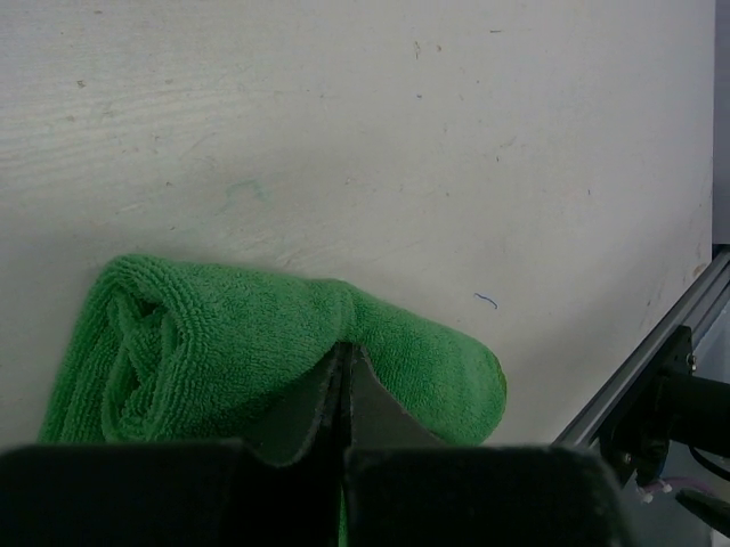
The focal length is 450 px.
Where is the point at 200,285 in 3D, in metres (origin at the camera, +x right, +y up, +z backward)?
(-0.044, -0.002, -0.112)

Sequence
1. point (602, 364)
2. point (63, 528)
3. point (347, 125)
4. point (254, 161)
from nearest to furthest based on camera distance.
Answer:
point (63, 528)
point (254, 161)
point (347, 125)
point (602, 364)

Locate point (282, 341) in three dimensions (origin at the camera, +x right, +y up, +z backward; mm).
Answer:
(-24, -17, -119)

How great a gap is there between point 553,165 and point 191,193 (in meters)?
0.229

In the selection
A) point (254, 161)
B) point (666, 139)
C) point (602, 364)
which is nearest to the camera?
point (254, 161)

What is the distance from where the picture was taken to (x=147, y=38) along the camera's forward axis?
0.131 meters

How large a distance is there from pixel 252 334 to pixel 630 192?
36.0 centimetres

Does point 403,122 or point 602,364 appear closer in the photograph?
point 403,122

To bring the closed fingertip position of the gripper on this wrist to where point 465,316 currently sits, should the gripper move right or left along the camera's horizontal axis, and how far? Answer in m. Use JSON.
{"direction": "right", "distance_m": 0.059}

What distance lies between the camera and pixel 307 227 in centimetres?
17.2

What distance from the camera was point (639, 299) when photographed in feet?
1.315

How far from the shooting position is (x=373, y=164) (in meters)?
0.190

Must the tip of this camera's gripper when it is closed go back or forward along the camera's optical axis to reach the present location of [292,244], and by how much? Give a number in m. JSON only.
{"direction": "forward", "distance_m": 0.021}

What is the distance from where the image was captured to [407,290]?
211mm

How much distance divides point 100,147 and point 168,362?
6.7 centimetres

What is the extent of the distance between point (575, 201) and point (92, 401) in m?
0.299

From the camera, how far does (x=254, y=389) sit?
0.113m

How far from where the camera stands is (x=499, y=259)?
0.838ft

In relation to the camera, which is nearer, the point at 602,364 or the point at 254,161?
the point at 254,161

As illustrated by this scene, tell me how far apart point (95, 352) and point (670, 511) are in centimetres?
62.9

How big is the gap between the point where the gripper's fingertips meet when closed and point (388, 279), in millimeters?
60

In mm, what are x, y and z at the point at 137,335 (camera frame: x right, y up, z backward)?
(-61, -15, -114)

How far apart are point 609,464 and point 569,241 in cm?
20.1

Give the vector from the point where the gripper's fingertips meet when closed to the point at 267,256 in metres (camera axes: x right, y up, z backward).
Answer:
(-0.030, 0.032, -0.014)

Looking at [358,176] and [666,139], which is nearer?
[358,176]

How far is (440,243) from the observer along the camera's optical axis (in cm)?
22.2

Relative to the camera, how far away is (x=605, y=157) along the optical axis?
1.081 feet
